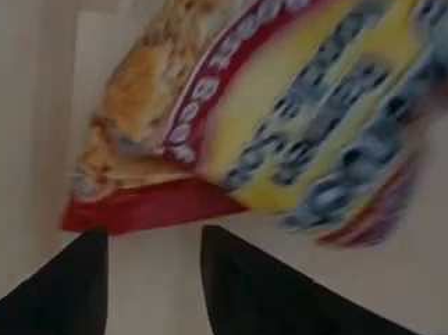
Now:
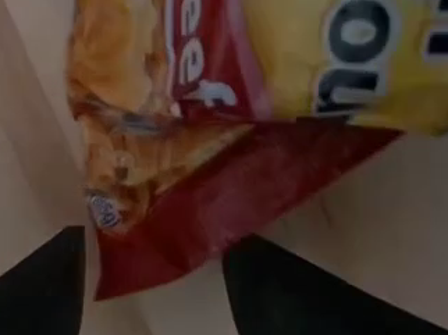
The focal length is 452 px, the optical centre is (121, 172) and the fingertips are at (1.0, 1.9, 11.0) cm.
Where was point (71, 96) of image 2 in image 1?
[97, 113]
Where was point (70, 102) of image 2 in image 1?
[93, 115]
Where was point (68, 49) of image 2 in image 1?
[106, 85]
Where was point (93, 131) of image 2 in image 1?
[99, 138]
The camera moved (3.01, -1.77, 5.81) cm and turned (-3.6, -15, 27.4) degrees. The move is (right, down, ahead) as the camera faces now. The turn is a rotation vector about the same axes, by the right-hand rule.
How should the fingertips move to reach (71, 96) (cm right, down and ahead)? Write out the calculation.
Same point in image 1: (97, 113)
Lens distortion: small
Without the rotation = (97, 113) rotated by (3.6, 15, -27.4) degrees = (180, 74)
Parallax in x = 180 - 71 = 109 px
Pixels from centre = 180 - 121 = 59 px
Depth = (focal length × move right - pixels from centre × move ahead) / parallax = (452 × 3.01 - 59 × 5.81) / 109 = (1360.52 - 342.79) / 109 = 1017.73 / 109 = 9.3 cm
Right of the camera = (x - centre x) × depth / focal length = (71 - 121) × 9.3 / 452 = -1.0 cm
Down from the camera = (y - centre y) × depth / focal length = (96 - 172) × 9.3 / 452 = -1.6 cm
Offset = (right, down, depth) - fingertips = (-1.0, -1.6, 9.3) - (1.0, 1.9, 11.0) = (-2.0, -3.5, -1.7) cm
Between the fingers? no
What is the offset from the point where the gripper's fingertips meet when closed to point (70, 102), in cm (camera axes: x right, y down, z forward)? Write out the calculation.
Same point in image 1: (93, 115)
Lens distortion: small
Without the rotation = (93, 115) rotated by (3.6, 15, -27.4) degrees = (178, 78)
Parallax in x = 178 - 70 = 108 px
Pixels from centre = 178 - 121 = 57 px
Depth = (focal length × move right - pixels from centre × move ahead) / parallax = (452 × 3.01 - 57 × 5.81) / 108 = (1360.52 - 331.17) / 108 = 1029.35 / 108 = 9.5 cm
Right of the camera = (x - centre x) × depth / focal length = (70 - 121) × 9.5 / 452 = -1.1 cm
Down from the camera = (y - centre y) × depth / focal length = (102 - 172) × 9.5 / 452 = -1.5 cm
Offset = (right, down, depth) - fingertips = (-1.1, -1.5, 9.5) - (1.0, 1.9, 11.0) = (-2.1, -3.4, -1.5) cm
Between the fingers? no
